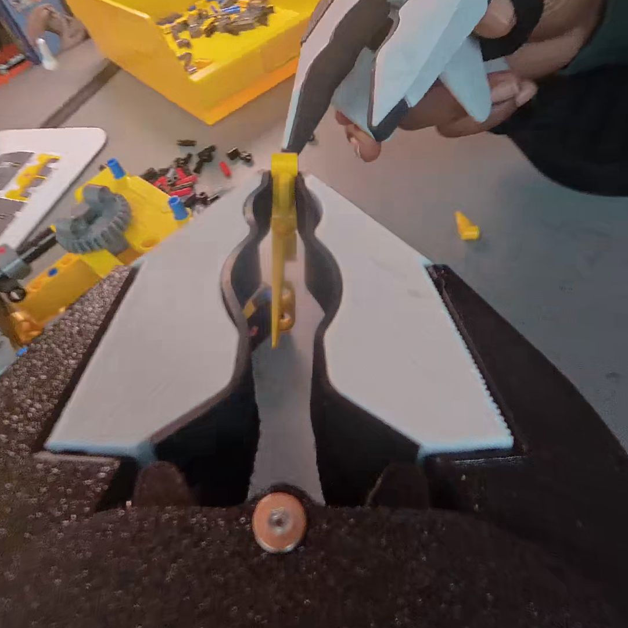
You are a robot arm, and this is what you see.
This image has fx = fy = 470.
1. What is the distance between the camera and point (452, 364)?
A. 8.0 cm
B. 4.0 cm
A
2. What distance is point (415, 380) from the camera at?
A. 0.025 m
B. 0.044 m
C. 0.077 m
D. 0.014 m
C
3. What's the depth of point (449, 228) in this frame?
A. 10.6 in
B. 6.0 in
A
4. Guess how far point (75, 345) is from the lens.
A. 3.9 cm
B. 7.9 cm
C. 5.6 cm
B
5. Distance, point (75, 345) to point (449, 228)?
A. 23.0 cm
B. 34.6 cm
A
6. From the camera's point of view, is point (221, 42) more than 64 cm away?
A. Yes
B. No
B
